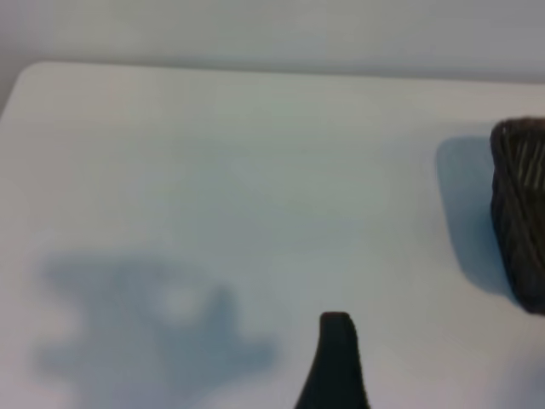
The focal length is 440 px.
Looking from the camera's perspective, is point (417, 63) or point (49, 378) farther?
point (417, 63)

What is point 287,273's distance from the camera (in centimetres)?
46.6

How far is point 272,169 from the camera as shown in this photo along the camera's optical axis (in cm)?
54.8

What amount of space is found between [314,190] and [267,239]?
0.09 metres

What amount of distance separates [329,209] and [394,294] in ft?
0.40

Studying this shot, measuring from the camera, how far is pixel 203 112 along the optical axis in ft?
1.96

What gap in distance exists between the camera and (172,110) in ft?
1.95

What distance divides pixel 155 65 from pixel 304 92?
0.743 feet

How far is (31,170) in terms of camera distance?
519 millimetres

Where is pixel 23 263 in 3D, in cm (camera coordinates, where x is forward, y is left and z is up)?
(44.9, 25.8, -7.1)

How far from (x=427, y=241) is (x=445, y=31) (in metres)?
0.32

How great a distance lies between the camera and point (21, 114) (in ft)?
1.87

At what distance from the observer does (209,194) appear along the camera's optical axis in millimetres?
518

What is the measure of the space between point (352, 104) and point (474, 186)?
19.9 centimetres

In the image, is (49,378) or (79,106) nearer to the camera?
(49,378)

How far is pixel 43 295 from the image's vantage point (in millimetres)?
432

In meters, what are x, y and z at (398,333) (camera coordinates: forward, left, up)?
(0.435, -0.118, -0.138)

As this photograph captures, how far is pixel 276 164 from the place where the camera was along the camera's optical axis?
553 mm

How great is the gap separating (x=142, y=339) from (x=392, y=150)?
1.250 feet

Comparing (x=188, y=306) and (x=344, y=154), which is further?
(x=344, y=154)

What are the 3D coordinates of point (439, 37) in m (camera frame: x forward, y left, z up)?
(0.640, -0.234, 0.225)
